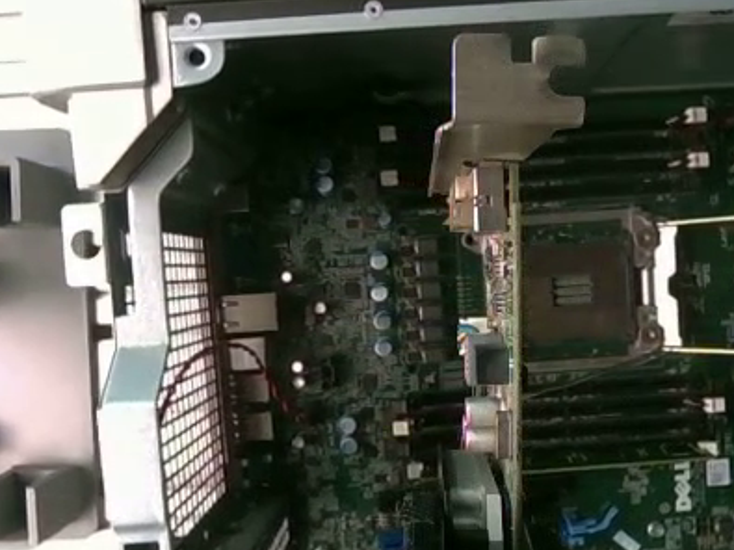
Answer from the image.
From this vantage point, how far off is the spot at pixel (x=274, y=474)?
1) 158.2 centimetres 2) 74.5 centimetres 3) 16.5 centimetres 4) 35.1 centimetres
4) 35.1 centimetres
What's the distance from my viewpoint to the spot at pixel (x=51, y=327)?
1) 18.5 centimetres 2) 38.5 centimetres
2) 38.5 centimetres
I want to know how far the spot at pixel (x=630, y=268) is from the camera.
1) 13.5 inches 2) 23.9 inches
1) 13.5 inches
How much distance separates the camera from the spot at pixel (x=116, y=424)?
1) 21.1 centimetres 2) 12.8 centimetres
1) 21.1 centimetres
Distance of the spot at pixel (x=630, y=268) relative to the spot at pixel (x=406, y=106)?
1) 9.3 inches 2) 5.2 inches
2) 5.2 inches
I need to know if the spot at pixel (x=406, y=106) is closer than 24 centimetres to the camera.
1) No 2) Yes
1) No
